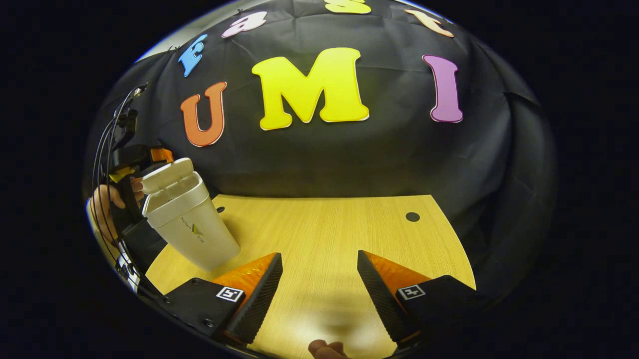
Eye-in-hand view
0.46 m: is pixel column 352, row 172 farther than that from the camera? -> yes
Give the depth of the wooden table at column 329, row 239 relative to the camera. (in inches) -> 18.7 in
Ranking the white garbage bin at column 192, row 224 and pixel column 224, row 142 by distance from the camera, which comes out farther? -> pixel column 224, row 142
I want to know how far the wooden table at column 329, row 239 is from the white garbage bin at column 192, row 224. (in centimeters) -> 40.3 cm
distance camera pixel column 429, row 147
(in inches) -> 17.8 in
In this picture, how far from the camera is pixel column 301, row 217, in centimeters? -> 58.6 cm
